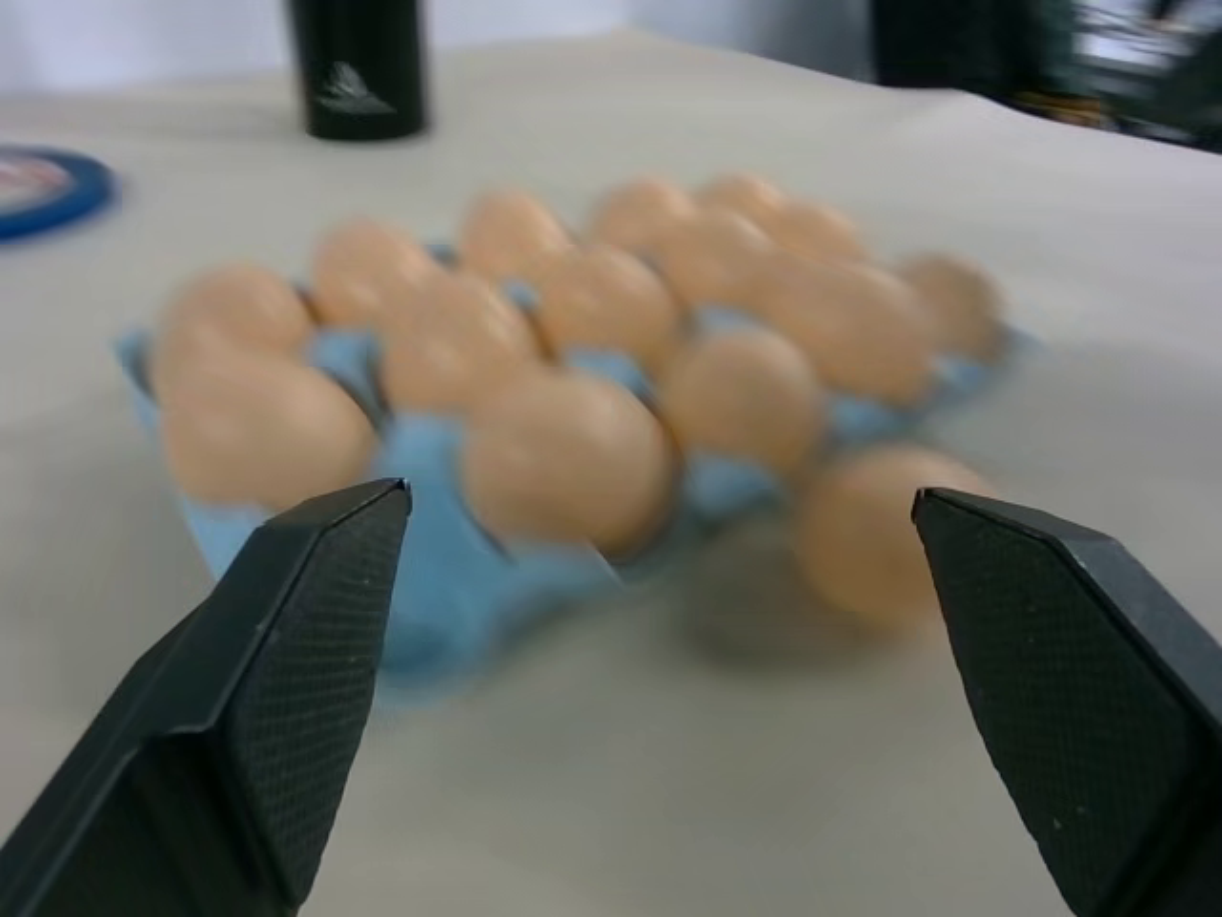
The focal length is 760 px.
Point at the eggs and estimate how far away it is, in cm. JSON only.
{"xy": [575, 459], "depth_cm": 15.0}
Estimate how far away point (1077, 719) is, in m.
0.07
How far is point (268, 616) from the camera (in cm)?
6.4
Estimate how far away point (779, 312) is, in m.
0.20
